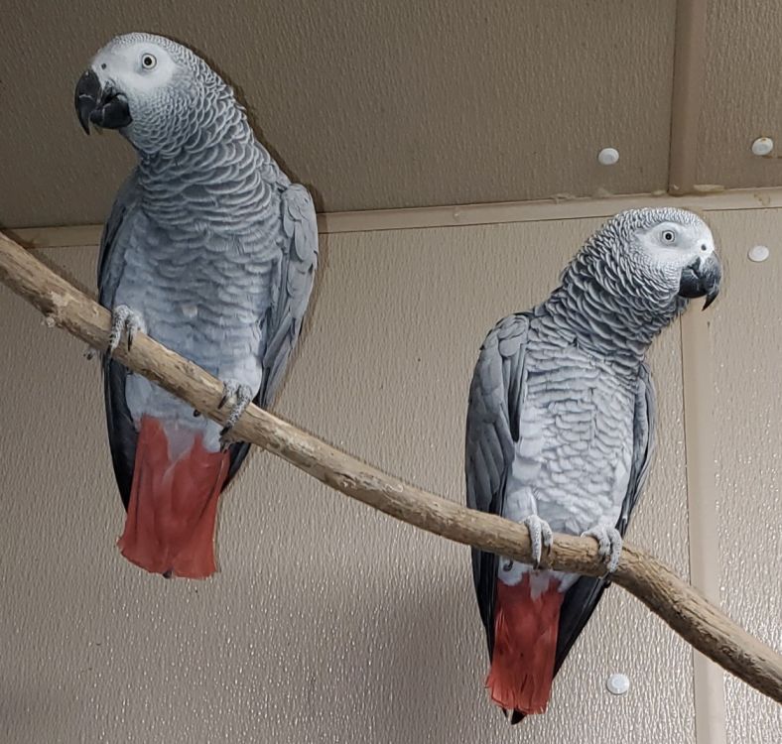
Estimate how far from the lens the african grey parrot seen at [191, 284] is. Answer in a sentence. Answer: The african grey parrot seen at [191, 284] has a depth from the camera of 36.2in.
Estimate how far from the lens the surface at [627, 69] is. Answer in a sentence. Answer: The surface at [627, 69] has a depth from the camera of 42.2in.
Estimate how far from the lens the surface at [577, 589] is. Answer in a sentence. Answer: The surface at [577, 589] has a depth from the camera of 38.3in.
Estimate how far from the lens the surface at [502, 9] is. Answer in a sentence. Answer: The surface at [502, 9] has a depth from the camera of 40.8in.
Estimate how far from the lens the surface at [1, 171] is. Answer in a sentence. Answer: The surface at [1, 171] has a depth from the camera of 45.9in.
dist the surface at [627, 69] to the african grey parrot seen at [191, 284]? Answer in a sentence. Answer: The african grey parrot seen at [191, 284] lies at a distance from the surface at [627, 69] of about 13.8in.
